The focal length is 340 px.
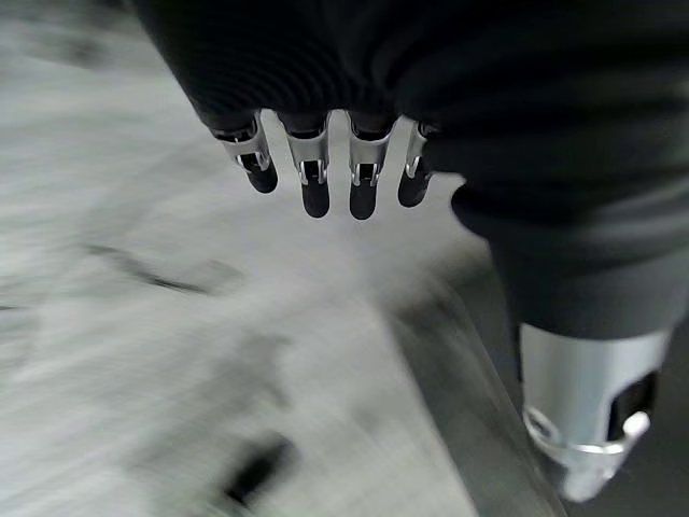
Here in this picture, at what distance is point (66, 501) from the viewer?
463mm

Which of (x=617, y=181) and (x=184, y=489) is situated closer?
(x=617, y=181)

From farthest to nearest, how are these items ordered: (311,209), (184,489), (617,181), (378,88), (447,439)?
(447,439) → (184,489) → (311,209) → (378,88) → (617,181)

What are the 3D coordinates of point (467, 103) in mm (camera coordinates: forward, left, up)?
(60, -21, 31)

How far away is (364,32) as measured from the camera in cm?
6.4

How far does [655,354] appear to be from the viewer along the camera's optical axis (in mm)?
62

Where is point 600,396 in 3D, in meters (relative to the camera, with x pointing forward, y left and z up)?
(0.067, -0.049, -0.023)

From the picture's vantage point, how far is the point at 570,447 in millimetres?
74

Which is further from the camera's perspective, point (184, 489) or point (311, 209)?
point (184, 489)

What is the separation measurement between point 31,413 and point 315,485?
1.418ft

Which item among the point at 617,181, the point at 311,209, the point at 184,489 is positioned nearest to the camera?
the point at 617,181

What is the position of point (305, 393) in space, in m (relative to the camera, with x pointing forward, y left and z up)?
(0.580, 0.080, -0.197)

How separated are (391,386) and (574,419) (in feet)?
1.879

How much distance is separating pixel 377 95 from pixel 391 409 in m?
0.597

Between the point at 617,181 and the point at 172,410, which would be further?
the point at 172,410

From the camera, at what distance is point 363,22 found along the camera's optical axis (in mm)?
62

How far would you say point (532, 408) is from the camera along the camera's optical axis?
0.080 m

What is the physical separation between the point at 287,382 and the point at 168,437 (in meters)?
0.192

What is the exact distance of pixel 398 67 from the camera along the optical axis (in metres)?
0.065

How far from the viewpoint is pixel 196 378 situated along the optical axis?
0.550 metres

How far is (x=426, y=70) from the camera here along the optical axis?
60 millimetres

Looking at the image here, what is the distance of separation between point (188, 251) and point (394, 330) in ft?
1.354

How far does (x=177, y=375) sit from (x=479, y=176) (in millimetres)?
596
